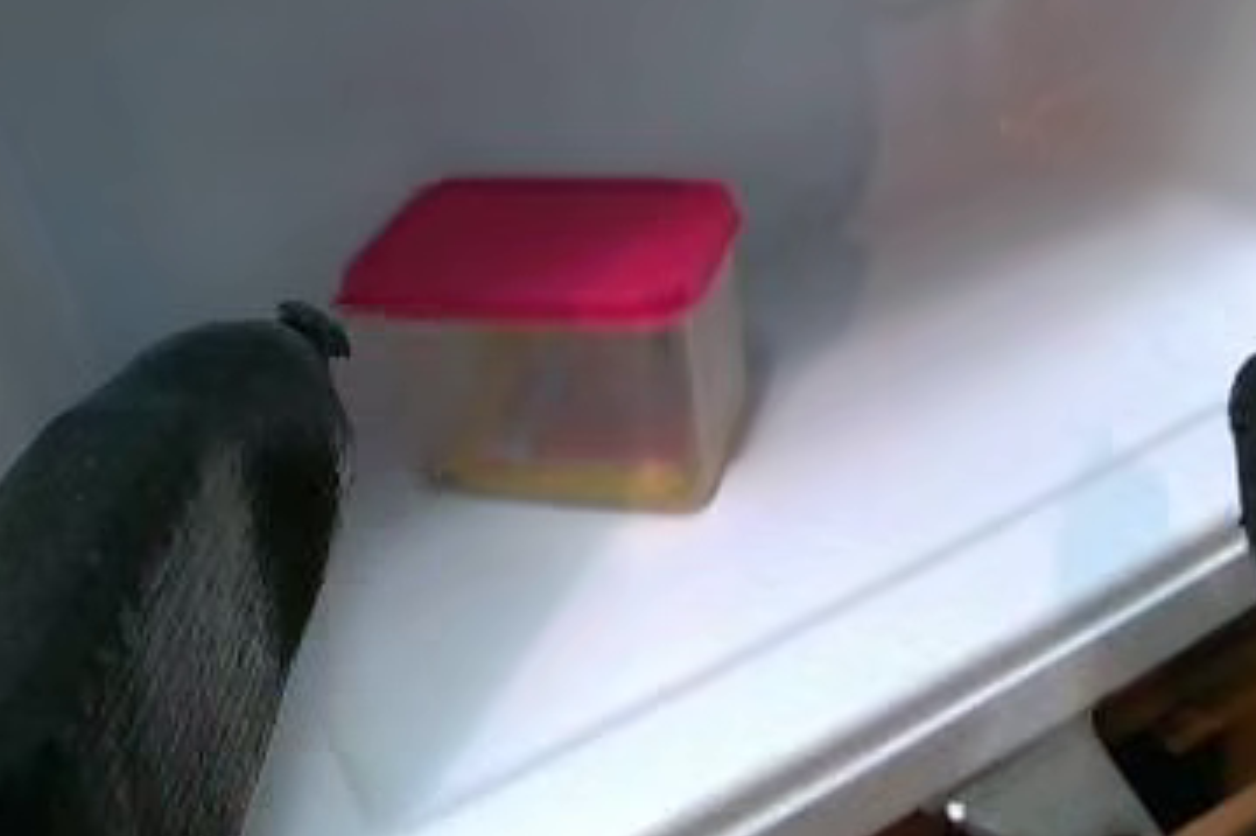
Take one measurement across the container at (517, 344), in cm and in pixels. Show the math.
Actual span ≈ 9.2 cm
Edges: (386, 344), (743, 344)
Span in pixels = 743 - 386 = 357 px
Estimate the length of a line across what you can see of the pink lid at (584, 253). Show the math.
Actual span ≈ 9.6 cm
Edges: (362, 253), (725, 253)
Span in pixels = 725 - 362 = 363 px
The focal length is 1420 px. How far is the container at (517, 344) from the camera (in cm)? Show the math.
Distance = focal length · actual span / span in pixels = 1420 · 9.2 / 357 = 36.6 cm
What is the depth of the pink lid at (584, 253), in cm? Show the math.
Distance = focal length · actual span / span in pixels = 1420 · 9.6 / 363 = 37.6 cm
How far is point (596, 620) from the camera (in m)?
0.340
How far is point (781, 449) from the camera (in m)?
0.387
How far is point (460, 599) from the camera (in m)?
0.350
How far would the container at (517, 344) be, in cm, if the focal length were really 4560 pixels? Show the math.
Distance = focal length · actual span / span in pixels = 4560 · 9.2 / 357 = 117.5 cm
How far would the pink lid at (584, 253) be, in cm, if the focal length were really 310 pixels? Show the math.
Distance = focal length · actual span / span in pixels = 310 · 9.6 / 363 = 8.2 cm
